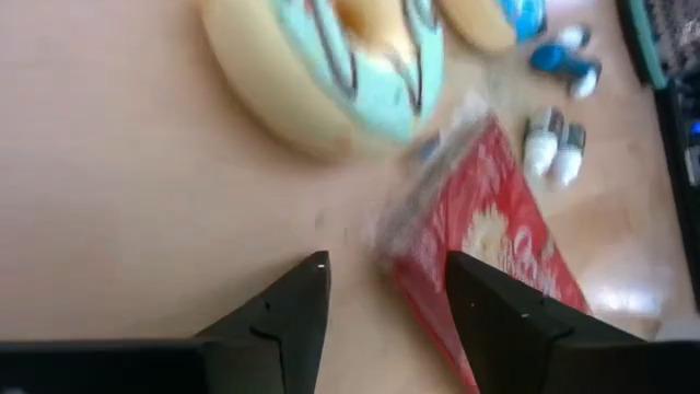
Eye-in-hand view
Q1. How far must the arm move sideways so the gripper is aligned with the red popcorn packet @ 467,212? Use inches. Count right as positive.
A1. 1.4

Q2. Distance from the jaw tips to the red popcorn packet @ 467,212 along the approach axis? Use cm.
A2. 3.9

